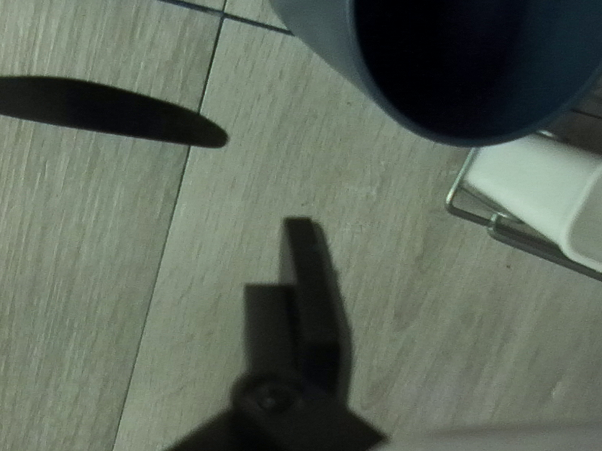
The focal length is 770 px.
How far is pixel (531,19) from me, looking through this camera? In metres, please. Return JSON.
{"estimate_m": 0.27}
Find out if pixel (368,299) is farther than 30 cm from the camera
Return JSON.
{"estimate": true}
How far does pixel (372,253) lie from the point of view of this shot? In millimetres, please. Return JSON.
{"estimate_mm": 412}
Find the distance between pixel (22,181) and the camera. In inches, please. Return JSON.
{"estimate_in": 14}
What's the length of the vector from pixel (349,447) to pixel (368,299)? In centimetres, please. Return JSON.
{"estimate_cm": 33}
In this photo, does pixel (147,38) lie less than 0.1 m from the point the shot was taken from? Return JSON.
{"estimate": false}
